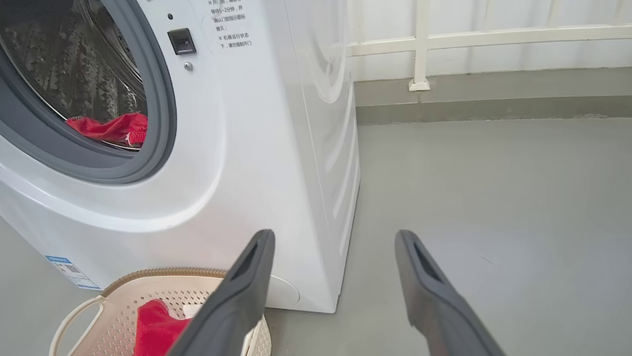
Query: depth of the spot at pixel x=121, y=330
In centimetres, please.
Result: Looks like 47.7 centimetres.
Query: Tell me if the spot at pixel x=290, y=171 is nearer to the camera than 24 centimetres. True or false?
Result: False
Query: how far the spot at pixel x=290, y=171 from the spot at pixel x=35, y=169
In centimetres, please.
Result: Straight line: 39.7 centimetres.
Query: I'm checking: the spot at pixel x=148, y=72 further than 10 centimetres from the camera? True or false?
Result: True
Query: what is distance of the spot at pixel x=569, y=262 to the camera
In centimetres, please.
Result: Its depth is about 50.8 centimetres.
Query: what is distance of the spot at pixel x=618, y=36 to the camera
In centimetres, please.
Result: Roughly 86.2 centimetres from the viewpoint.
